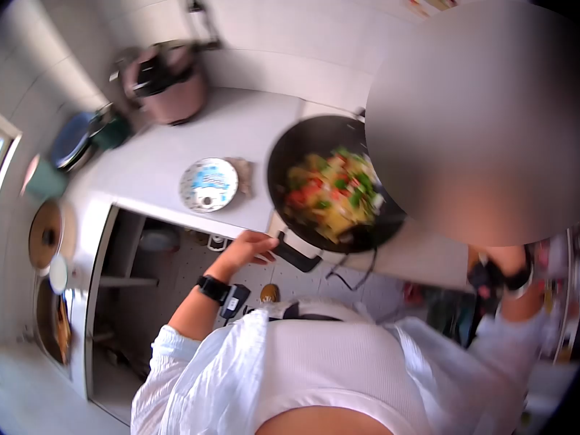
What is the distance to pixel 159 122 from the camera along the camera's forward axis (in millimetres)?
679

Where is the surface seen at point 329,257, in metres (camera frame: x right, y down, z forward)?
(0.227, 0.227, 1.237)

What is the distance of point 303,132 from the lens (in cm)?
59.8

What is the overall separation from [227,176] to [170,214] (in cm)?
23.5

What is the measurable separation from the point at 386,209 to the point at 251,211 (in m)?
0.380

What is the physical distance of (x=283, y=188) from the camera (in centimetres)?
56.6

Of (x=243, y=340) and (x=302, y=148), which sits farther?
(x=302, y=148)

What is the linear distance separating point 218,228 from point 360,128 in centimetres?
52.4

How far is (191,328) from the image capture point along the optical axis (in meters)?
0.320

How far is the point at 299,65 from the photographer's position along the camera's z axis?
2.080 feet

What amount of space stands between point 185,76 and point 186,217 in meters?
0.470

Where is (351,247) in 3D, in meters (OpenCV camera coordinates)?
(0.156, 0.075, 0.545)

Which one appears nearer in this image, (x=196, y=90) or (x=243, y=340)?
(x=243, y=340)

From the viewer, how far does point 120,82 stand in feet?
1.733

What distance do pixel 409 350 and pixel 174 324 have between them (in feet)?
1.222

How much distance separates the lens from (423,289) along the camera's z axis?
117.8cm

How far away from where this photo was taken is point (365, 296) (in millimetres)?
1253

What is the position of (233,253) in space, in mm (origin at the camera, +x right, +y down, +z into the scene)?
(-101, 64, 386)

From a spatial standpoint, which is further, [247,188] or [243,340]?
[247,188]

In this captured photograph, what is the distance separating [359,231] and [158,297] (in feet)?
4.358

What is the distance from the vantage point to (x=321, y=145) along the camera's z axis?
1.983 feet
